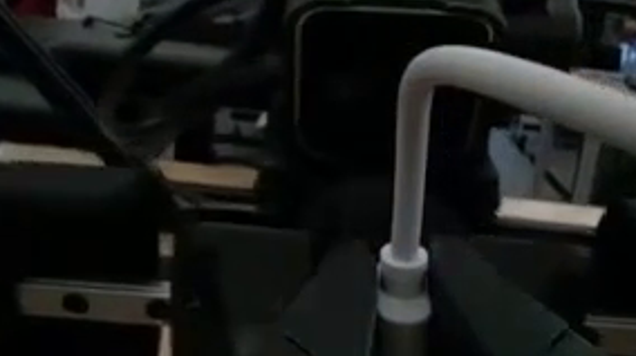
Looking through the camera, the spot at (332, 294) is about 8.4 centimetres away.
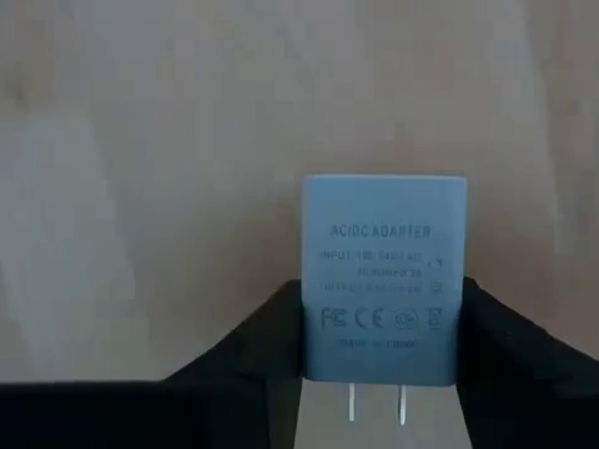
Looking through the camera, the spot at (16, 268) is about 13.5 centimetres away.
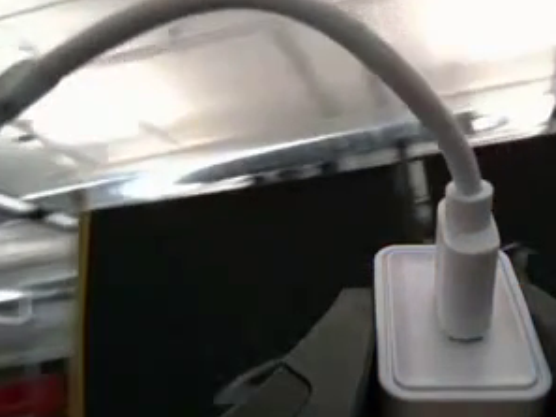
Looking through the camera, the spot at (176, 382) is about 133.3 centimetres away.
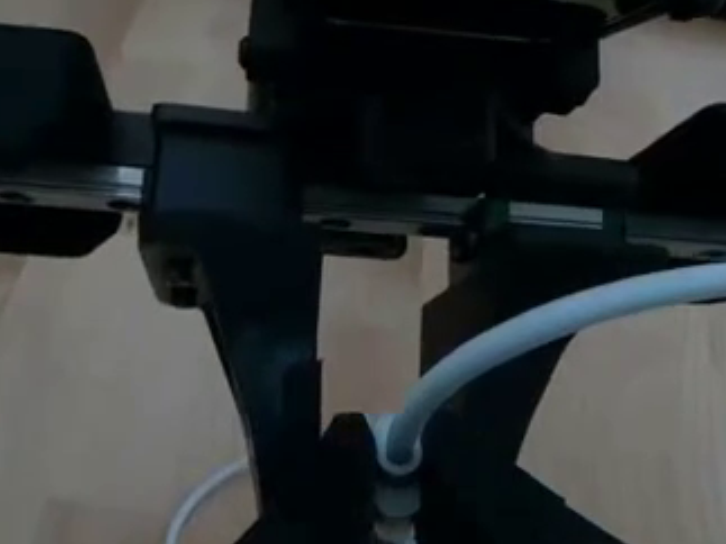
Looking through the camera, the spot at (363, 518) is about 7.0 centimetres away.
